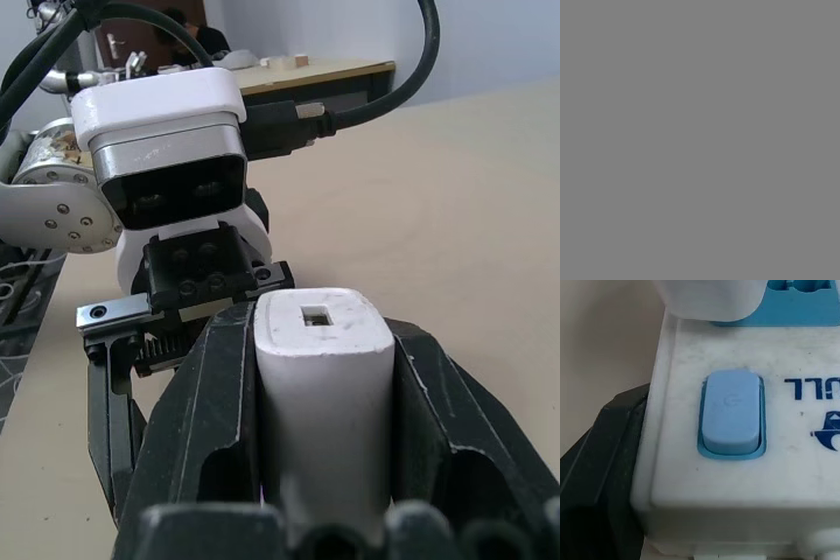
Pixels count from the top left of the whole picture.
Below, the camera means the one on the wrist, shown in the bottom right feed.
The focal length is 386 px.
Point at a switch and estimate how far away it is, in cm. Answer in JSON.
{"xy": [733, 414], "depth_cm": 7.4}
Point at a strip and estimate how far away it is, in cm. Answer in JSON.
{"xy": [832, 396], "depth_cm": 8.0}
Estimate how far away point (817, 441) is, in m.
0.073
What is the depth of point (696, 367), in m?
0.085
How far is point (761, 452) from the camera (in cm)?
7.2
